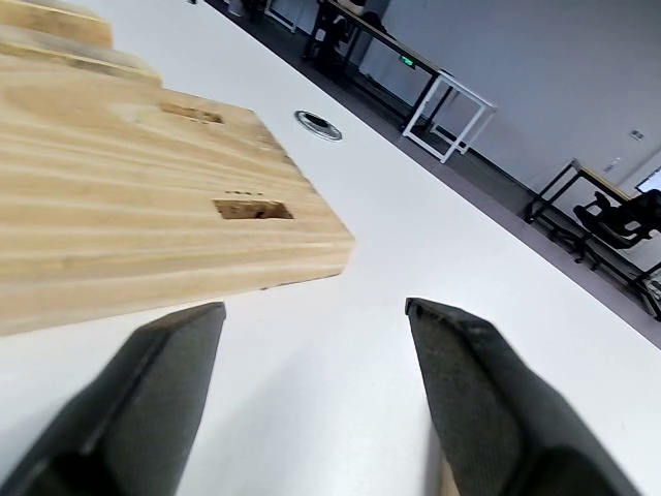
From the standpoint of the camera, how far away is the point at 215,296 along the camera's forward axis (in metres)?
0.156

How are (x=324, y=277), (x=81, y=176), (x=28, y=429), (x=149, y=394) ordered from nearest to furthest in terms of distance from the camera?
1. (x=149, y=394)
2. (x=28, y=429)
3. (x=81, y=176)
4. (x=324, y=277)

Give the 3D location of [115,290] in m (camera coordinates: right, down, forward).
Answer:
(-0.081, 0.007, 0.121)

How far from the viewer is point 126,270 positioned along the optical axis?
0.118 meters

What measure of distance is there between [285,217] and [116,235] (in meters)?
0.086

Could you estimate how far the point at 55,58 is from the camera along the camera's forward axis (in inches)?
6.99

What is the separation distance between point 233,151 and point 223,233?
8.1cm

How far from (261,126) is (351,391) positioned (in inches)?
8.13

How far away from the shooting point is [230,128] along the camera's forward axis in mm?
221

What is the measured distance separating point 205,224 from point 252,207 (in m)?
0.034

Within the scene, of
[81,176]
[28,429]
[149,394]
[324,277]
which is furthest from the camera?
[324,277]

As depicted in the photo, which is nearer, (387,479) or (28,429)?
(28,429)

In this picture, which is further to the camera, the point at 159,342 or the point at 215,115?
the point at 215,115

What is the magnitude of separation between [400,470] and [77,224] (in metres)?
0.163

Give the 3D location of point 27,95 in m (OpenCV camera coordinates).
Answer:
(-0.145, -0.086, 0.148)

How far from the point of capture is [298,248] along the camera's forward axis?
16.7cm

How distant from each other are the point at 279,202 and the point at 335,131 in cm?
25.4

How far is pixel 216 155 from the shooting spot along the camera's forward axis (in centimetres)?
18.9

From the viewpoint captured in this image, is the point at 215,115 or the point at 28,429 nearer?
the point at 28,429

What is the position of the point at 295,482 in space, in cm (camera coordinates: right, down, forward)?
(-1.1, 7.8, 11.6)

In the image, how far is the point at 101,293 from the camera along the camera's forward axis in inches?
4.66

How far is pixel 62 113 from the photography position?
15.1cm

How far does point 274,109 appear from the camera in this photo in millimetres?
357
